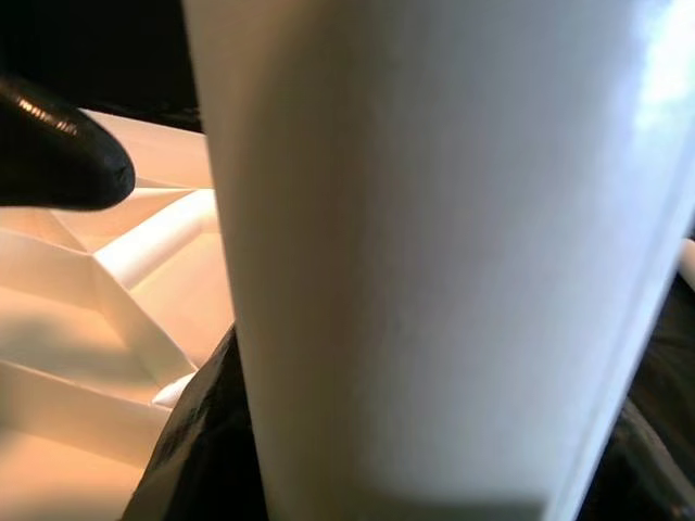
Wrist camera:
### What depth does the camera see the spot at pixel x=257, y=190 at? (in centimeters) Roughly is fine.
5 centimeters

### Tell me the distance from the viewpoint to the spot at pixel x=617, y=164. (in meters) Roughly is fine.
0.04 meters

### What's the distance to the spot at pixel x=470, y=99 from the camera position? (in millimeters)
40 millimeters

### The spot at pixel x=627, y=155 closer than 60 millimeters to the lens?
yes

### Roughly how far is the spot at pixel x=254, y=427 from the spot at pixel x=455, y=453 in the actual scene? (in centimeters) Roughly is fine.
3 centimeters

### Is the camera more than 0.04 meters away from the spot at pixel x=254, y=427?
yes

